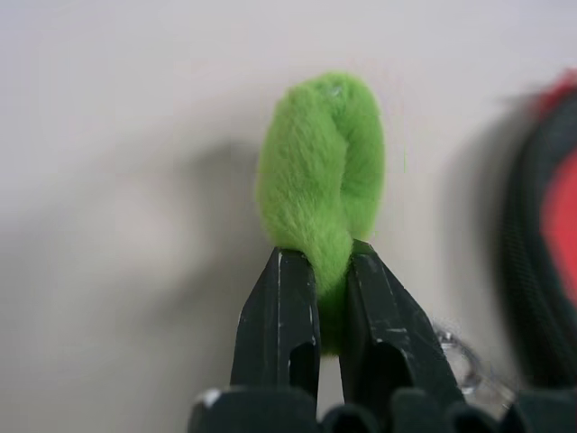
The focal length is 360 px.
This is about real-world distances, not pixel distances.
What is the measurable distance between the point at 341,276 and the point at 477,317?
5.7 centimetres

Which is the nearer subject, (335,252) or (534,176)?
(335,252)

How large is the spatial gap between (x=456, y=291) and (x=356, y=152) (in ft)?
0.189

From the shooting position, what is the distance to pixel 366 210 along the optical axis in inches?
3.64

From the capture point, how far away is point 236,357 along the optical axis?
6.0 centimetres

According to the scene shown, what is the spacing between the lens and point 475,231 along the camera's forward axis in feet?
0.381

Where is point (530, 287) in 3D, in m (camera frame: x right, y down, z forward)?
(0.068, 0.019, 0.098)

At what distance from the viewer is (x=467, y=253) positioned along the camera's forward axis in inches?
4.47

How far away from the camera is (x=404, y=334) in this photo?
0.062 meters

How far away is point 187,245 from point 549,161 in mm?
119

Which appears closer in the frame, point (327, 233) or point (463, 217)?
point (327, 233)

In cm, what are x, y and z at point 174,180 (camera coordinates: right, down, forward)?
(-3.5, -1.2, 11.1)

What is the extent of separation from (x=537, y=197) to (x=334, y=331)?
0.081m

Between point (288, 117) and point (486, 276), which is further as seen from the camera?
point (486, 276)

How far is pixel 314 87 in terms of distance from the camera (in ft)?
0.261

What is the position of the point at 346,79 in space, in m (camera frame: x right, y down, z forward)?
(0.014, -0.032, 0.081)

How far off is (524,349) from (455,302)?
21mm

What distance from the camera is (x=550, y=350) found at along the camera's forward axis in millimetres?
90

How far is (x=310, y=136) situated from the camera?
75 millimetres

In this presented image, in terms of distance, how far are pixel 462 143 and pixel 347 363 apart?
0.098m

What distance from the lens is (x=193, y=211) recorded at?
10.7 cm
